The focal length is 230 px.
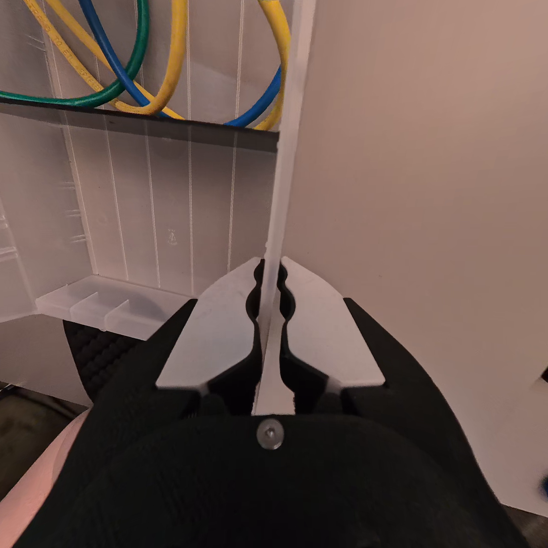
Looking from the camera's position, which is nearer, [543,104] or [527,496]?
[543,104]

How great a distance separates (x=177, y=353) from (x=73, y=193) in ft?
0.698

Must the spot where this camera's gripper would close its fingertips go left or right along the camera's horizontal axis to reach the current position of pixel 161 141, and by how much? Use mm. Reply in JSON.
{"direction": "left", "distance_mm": 82}

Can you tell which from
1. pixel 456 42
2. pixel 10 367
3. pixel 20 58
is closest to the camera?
pixel 456 42

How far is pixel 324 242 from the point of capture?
17.8 centimetres

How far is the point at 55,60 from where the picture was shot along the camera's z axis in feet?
0.540

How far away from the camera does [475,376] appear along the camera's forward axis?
194mm

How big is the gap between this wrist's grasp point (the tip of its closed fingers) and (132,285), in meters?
0.157

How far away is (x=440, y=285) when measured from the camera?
17.2cm

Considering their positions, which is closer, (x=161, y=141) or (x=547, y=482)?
(x=161, y=141)

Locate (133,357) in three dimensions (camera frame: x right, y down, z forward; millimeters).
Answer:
(-44, 26, 72)

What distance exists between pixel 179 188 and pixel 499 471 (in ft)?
1.486

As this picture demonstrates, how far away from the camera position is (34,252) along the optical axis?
0.595 ft

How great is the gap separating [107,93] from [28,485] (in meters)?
0.378

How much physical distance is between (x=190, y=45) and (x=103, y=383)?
0.334 m

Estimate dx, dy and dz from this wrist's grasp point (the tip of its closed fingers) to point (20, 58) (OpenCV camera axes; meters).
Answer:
(-0.166, -0.136, 0.007)

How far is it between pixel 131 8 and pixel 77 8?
0.038 m

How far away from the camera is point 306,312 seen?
3.53 inches

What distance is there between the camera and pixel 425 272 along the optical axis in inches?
6.73

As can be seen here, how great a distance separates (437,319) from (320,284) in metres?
0.138

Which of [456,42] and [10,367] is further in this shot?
[10,367]

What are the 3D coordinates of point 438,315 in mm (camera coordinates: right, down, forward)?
(130, 32, 181)

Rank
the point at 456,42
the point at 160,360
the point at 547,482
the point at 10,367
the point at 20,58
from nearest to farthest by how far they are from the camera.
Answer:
the point at 160,360 → the point at 456,42 → the point at 20,58 → the point at 547,482 → the point at 10,367

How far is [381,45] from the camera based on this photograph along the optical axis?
0.424ft

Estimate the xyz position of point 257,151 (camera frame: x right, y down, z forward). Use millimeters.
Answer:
(-12, -86, 161)

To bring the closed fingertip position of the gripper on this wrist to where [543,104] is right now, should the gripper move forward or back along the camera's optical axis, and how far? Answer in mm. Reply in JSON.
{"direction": "back", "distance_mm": 20}

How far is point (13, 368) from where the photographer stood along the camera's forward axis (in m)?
0.332
